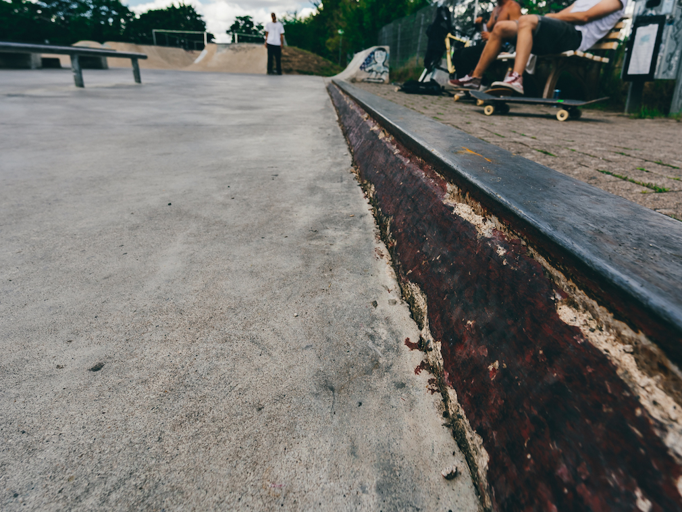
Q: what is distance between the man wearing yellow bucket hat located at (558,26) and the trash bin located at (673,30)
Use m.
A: ~0.783 metres.
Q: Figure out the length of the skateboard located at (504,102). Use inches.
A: ~31.1 inches.
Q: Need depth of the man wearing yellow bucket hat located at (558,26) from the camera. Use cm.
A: ~292.9 centimetres.
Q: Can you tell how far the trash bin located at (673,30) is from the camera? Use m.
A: ~3.145 metres.
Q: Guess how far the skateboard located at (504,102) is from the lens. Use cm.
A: ~291.6 centimetres.
